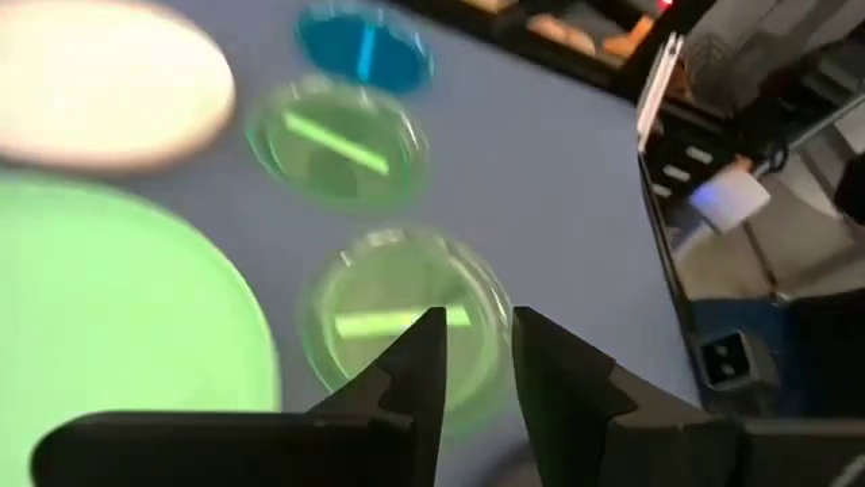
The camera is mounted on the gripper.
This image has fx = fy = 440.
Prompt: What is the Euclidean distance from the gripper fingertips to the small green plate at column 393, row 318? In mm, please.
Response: About 205 mm.

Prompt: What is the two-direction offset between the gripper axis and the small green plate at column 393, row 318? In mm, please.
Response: 41 mm left and 97 mm down.

